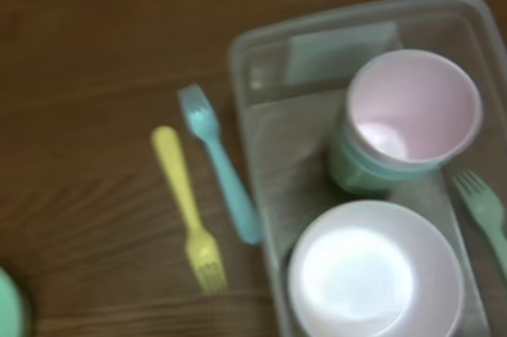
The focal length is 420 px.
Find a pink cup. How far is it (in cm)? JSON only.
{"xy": [414, 102], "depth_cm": 26.4}
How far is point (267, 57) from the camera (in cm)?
32.2
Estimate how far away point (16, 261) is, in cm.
39.1
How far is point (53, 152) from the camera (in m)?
0.413
